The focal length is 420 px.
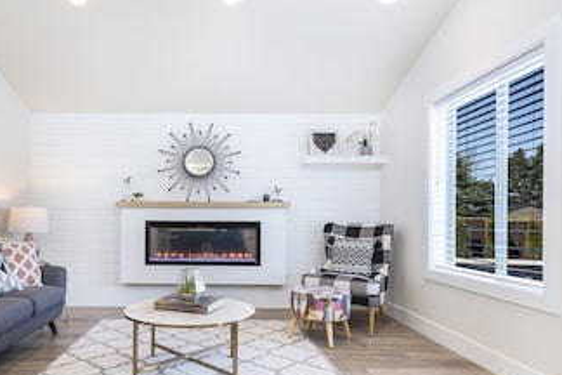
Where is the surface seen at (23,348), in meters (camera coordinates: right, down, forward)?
(-2.09, 1.30, 2.93)

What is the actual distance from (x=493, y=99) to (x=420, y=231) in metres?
1.27

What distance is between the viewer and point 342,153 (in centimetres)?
520

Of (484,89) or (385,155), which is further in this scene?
(385,155)

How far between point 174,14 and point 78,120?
187 centimetres

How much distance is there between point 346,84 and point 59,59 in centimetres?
296

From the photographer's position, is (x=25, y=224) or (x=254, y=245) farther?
(x=254, y=245)

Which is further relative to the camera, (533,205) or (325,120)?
(325,120)

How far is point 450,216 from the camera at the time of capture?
3926 mm

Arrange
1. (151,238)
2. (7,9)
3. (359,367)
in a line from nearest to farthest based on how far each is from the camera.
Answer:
(359,367) < (7,9) < (151,238)

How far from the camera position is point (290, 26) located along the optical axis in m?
4.06

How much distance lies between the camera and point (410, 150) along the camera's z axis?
4.55 meters

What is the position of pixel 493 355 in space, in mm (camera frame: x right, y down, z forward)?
(1408, 1166, 2983)

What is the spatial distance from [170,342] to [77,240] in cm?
219

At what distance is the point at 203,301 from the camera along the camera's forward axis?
257 centimetres

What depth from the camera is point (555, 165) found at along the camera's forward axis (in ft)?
8.78

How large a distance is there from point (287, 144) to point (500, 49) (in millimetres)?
2377

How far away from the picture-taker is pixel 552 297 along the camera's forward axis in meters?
2.59

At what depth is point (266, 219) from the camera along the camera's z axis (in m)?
4.86

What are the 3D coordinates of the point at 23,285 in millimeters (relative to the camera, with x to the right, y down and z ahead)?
(-2198, 828, 3145)

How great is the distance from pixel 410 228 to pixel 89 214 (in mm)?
3544

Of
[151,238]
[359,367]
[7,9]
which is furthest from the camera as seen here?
[151,238]

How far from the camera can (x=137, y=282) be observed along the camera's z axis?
4555mm
